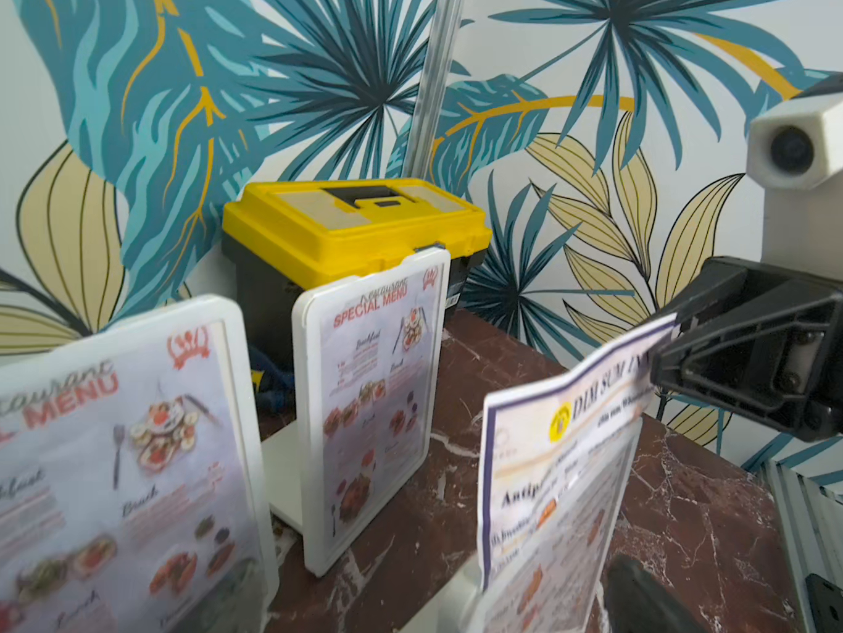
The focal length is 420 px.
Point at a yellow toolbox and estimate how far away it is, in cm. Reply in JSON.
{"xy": [312, 233], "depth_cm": 40.2}
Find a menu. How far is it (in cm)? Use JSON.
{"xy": [559, 423], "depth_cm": 13.9}
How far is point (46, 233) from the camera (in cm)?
37.6
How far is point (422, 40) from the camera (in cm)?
69.0
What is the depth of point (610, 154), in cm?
63.2
